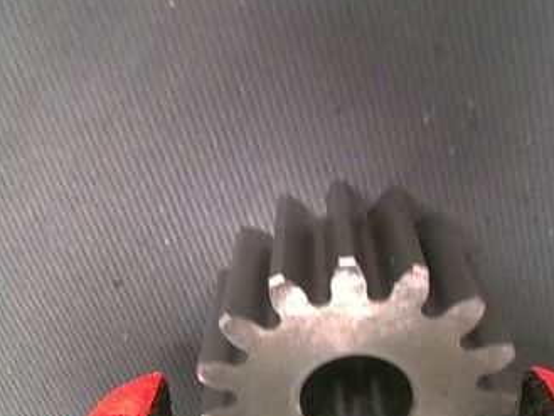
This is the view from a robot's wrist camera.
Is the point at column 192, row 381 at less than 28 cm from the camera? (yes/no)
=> yes
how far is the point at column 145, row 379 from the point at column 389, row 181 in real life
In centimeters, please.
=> about 4.6 cm
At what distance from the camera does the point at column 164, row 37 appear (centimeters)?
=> about 9.1 cm
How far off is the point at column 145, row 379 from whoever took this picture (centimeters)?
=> about 9.3 cm
